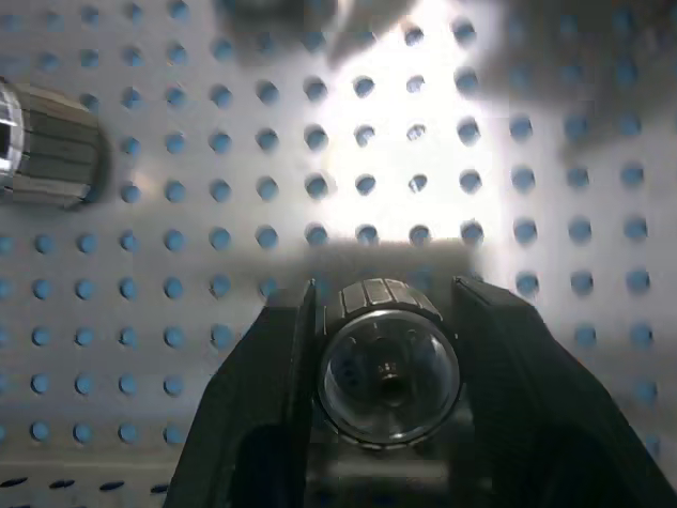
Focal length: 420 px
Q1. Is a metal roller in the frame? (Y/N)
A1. Y

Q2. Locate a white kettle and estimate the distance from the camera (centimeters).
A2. The camera can't see the white kettle from here.

